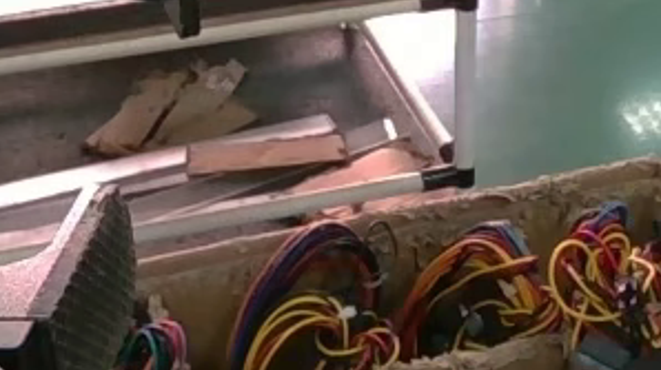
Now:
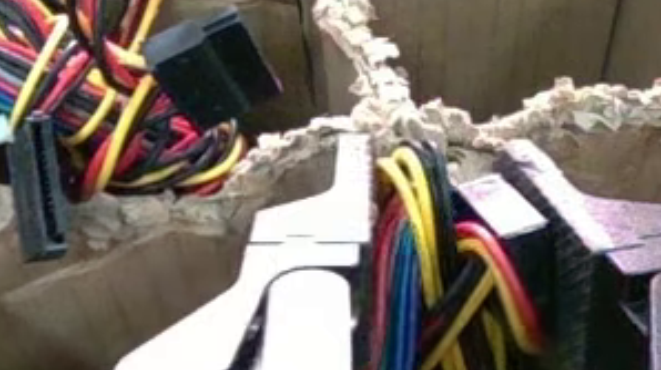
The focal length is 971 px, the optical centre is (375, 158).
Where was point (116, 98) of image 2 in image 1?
out of view
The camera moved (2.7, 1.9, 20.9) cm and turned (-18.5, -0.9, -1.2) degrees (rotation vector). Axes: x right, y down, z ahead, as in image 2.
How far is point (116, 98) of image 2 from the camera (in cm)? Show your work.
Match in image 1: out of view, so can't triangulate
Estimated depth ≈ 17.0 cm
